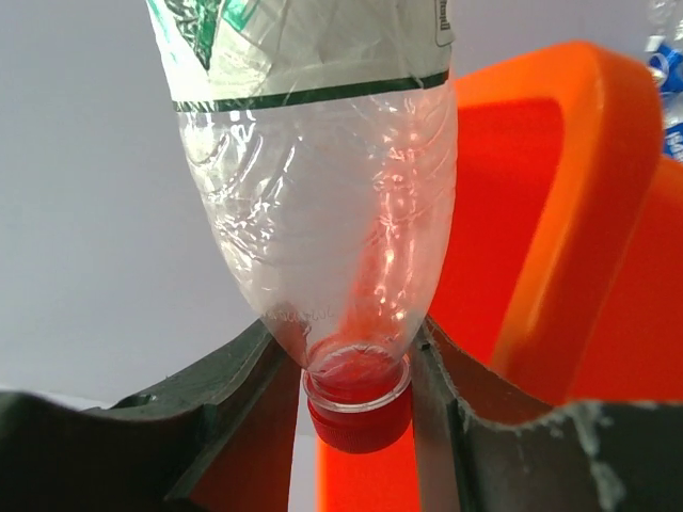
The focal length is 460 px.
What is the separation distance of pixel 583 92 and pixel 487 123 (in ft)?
0.470

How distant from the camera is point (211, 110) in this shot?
9.9 cm

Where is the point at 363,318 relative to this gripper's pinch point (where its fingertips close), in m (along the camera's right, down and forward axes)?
(0.001, -0.004, -0.037)

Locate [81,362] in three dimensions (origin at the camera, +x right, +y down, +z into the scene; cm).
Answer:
(-43.6, 17.9, 79.7)

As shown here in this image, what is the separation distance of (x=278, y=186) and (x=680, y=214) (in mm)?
120

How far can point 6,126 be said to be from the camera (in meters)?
0.653

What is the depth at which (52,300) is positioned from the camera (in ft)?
2.471

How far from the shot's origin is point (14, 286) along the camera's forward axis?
0.743 metres

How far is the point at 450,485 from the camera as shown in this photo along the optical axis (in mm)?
64

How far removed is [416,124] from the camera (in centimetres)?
9.5

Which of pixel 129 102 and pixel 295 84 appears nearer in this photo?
pixel 295 84

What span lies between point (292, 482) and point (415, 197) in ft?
2.543

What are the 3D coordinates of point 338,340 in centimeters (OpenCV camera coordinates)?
(0.0, 2.1, 11.3)

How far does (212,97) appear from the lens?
9.8cm

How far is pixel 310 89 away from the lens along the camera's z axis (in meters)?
0.090

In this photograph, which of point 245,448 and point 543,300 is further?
point 543,300

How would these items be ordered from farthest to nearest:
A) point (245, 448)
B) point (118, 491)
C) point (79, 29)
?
1. point (79, 29)
2. point (245, 448)
3. point (118, 491)

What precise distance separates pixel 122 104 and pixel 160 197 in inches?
5.33

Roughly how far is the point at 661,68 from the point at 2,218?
0.934 meters

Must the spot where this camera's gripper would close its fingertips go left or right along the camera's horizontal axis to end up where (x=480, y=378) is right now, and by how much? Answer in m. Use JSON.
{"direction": "right", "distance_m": 0.022}

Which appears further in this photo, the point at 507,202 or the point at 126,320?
the point at 126,320

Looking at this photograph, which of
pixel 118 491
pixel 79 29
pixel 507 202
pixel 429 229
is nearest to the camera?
pixel 118 491

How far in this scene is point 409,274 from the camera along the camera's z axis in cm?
10.8

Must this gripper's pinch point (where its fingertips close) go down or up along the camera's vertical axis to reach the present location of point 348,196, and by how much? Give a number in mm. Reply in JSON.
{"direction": "up", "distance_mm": 31}

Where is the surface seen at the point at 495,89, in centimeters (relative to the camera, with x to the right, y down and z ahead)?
(6.6, -7.1, 19.3)

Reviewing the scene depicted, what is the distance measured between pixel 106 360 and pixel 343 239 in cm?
82.0

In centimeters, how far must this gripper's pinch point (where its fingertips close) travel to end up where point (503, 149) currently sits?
23.5
